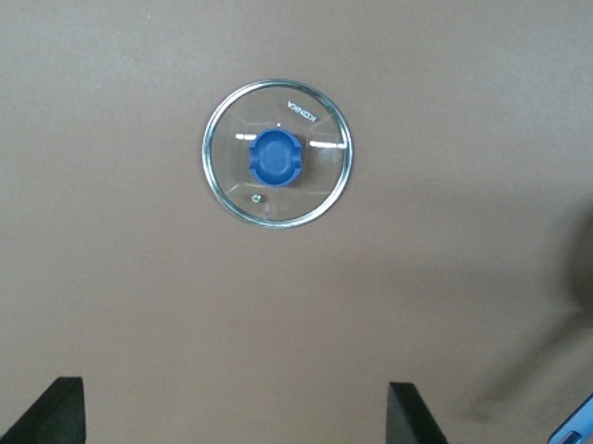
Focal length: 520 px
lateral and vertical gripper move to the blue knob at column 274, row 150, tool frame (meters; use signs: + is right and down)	(0.015, -0.097)
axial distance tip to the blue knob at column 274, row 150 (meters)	0.370
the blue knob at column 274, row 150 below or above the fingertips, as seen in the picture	above
